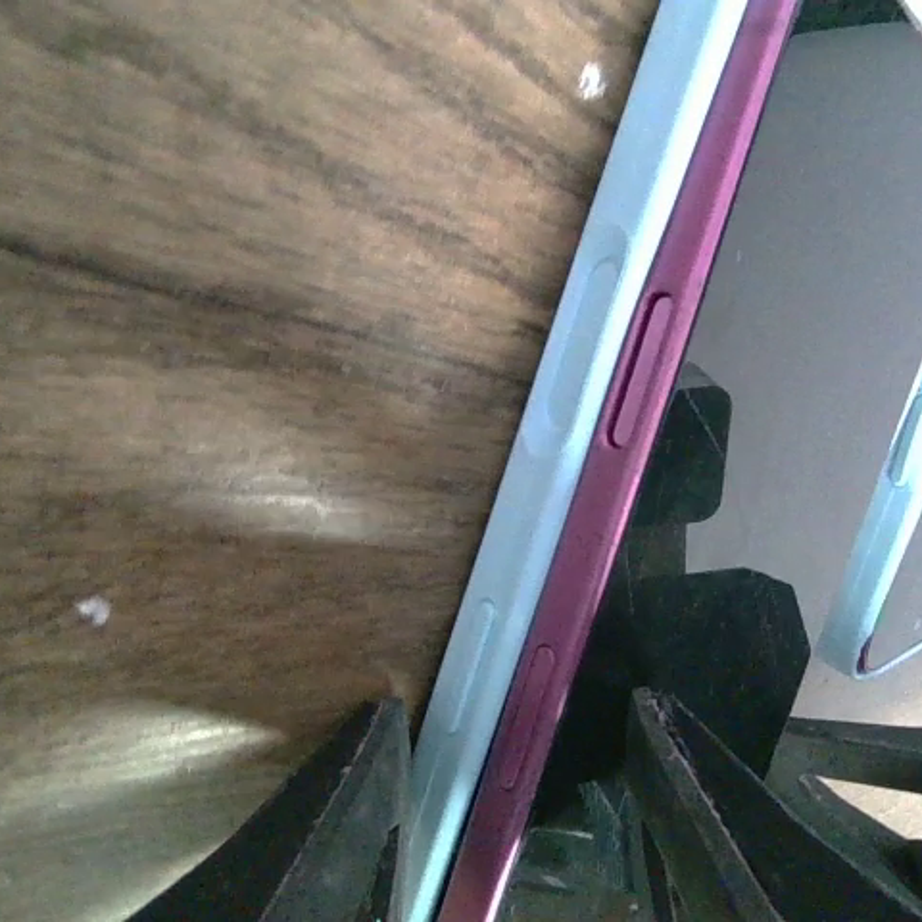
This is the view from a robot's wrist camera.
Operator: Shift the hand to face the phone seen at 690,39: how much over and up or down? Report lengths in centimetres.
Robot: 1.8 centimetres to the right and 7.9 centimetres up to line up with the phone seen at 690,39.
Operator: how far do the fingers have to go forward to get to the phone seen at 690,39
Report lengths in centimetres.
Robot: Approximately 1.8 centimetres.
